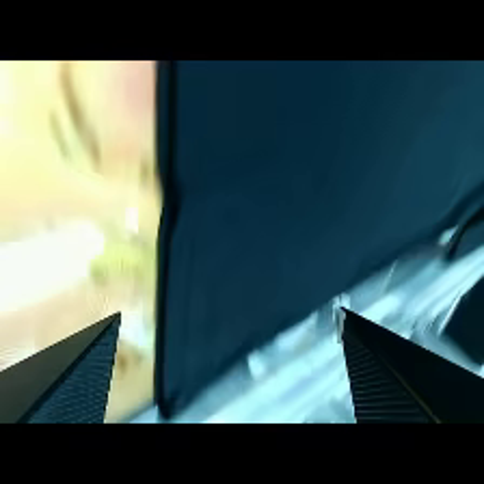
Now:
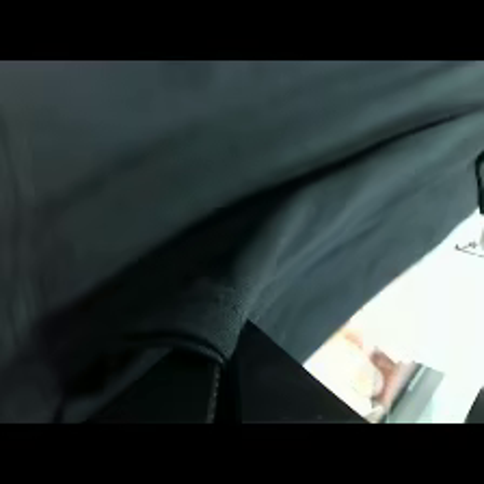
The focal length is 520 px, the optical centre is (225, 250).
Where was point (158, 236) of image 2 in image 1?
out of view
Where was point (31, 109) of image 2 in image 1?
out of view
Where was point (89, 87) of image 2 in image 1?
out of view
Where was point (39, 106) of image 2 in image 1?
out of view
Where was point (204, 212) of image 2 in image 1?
out of view
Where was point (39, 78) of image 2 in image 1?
out of view
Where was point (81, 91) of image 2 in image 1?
out of view
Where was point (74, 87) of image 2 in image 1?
out of view
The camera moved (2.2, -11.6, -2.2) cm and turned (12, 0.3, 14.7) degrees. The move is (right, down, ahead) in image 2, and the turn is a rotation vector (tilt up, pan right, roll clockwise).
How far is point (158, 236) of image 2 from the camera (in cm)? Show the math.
Same point in image 1: out of view, so can't triangulate
Estimated depth ≈ 19.5 cm
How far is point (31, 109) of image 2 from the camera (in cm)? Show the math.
Same point in image 1: out of view, so can't triangulate
Estimated depth ≈ 14.8 cm
